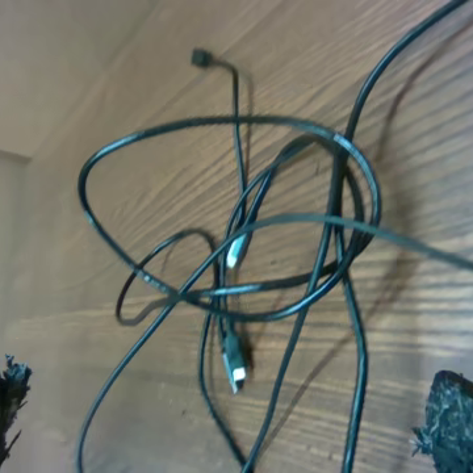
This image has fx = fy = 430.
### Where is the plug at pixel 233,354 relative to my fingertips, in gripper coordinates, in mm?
5 mm to the right, 133 mm down, 170 mm forward.

